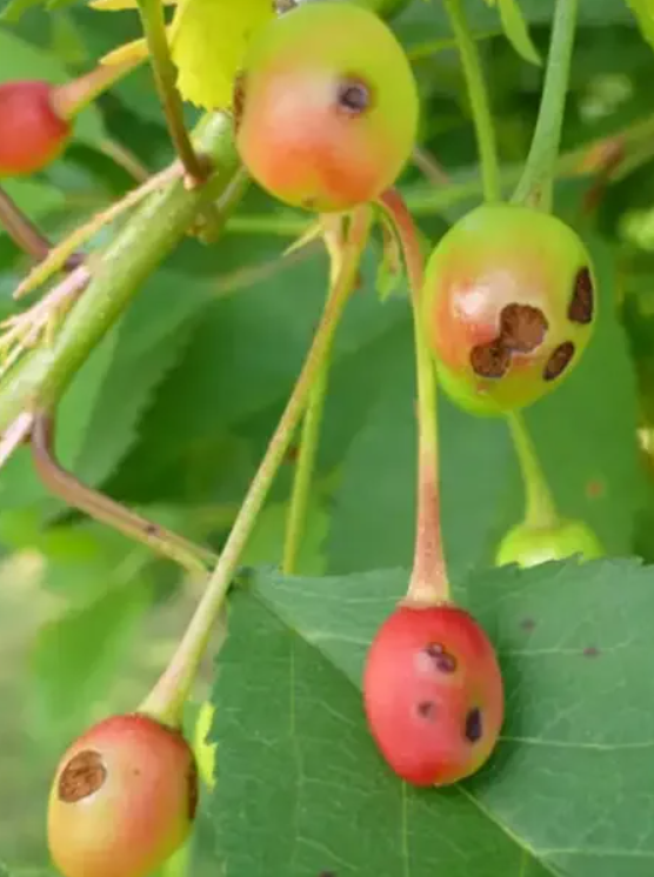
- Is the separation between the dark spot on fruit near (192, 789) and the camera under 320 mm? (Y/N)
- Y
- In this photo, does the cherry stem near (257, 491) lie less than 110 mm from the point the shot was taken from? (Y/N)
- N
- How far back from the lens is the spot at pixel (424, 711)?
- ~133 mm
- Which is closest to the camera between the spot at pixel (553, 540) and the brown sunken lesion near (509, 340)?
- The brown sunken lesion near (509, 340)
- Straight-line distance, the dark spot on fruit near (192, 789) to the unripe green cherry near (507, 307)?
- ~34 mm
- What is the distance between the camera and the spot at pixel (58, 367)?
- ~148 mm
